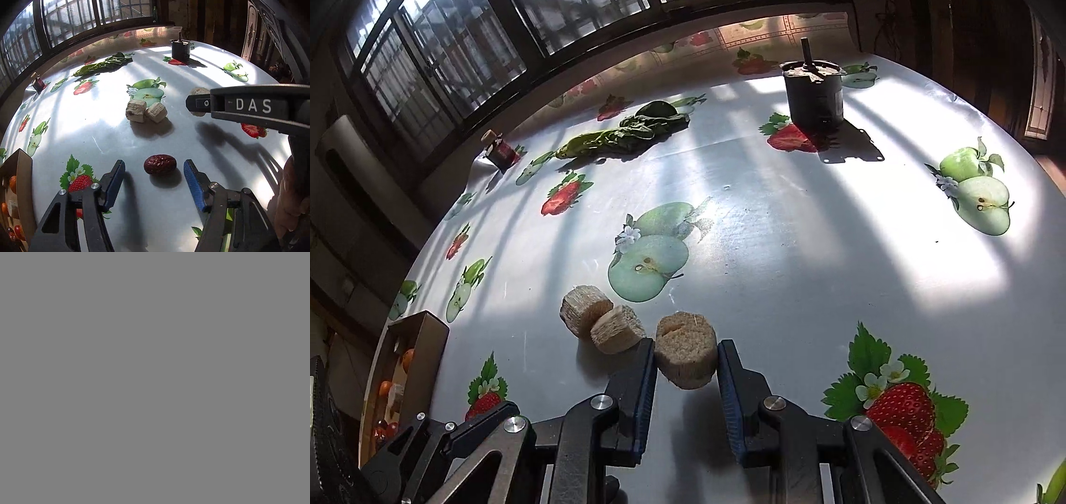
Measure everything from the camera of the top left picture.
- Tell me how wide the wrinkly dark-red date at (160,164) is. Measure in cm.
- It measures about 2.0cm.
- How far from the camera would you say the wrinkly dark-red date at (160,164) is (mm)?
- Roughly 109mm from the viewpoint.
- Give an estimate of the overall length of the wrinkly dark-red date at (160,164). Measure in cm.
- 3.3cm or so.
